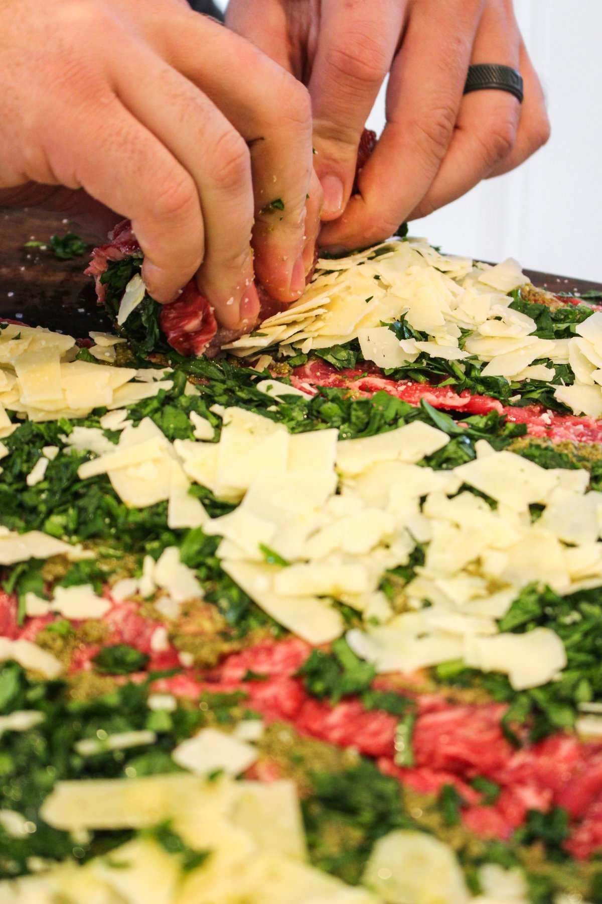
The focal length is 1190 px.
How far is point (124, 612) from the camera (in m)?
0.319
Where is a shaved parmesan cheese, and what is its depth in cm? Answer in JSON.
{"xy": [288, 607], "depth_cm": 31.2}
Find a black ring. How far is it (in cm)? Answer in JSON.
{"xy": [494, 80], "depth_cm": 51.1}
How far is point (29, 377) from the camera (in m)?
0.392
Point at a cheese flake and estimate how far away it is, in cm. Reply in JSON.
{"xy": [214, 753], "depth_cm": 28.1}
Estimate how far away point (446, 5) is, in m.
0.492
